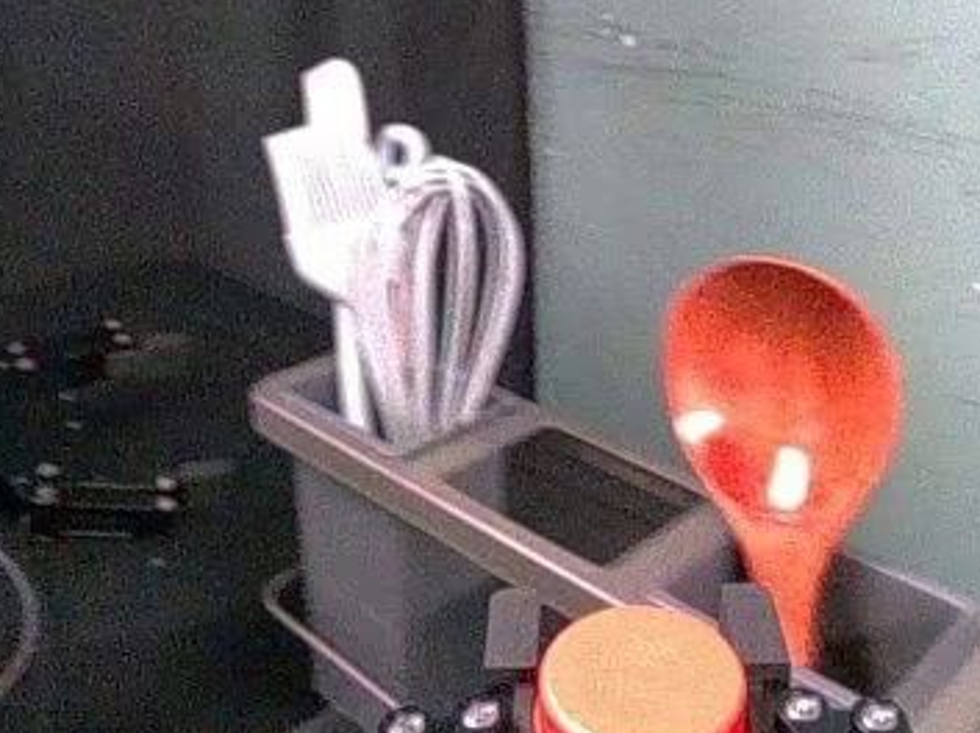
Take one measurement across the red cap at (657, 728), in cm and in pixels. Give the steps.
Real span ~ 2.4 cm
Endpoints: (534, 728), (748, 728)
Span in the image = 748 - 534 = 214 px
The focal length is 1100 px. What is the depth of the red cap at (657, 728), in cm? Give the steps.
Depth = focal length * real span / span in the image = 1100 * 2.4 / 214 = 12.3 cm
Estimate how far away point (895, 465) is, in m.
0.87
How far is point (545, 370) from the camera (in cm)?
110.4
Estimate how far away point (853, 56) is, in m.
0.80
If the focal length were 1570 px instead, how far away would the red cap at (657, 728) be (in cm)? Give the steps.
Depth = focal length * real span / span in the image = 1570 * 2.4 / 214 = 17.6 cm
